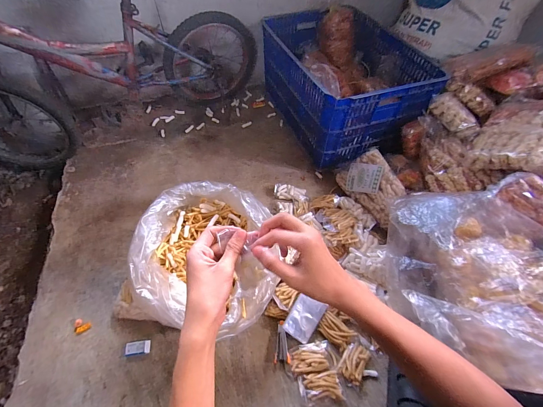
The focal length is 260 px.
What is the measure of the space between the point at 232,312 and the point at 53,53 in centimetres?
86.9

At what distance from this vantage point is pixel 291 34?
1.064 metres

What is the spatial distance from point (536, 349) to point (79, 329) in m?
0.927

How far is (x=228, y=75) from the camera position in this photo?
3.578 ft

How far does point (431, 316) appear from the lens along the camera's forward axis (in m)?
0.508

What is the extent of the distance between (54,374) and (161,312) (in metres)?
0.323

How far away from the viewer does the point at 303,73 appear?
2.653 ft

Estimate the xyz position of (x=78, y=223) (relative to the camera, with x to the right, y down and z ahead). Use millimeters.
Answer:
(-595, 59, 795)

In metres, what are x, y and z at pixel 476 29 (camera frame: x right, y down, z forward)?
(0.664, -0.567, 0.845)

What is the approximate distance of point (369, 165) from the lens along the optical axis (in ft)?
2.716

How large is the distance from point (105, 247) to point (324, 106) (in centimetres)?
77.1

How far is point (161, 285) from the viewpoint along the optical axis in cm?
55.8

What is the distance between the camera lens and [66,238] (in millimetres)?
768

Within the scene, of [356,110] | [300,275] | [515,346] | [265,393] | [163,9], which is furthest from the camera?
[163,9]

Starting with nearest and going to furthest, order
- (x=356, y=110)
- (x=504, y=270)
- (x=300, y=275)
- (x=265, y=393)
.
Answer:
(x=300, y=275)
(x=504, y=270)
(x=265, y=393)
(x=356, y=110)

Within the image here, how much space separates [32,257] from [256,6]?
1161 millimetres

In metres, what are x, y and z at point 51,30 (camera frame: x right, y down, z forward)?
(-0.746, -0.588, 0.853)

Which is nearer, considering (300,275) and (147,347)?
(300,275)

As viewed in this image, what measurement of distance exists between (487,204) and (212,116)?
97.2 centimetres

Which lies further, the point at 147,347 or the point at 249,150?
the point at 249,150

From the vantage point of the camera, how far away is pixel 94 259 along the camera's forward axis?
0.742 metres

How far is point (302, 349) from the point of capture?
0.642 meters

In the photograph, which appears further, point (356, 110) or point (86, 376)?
point (356, 110)
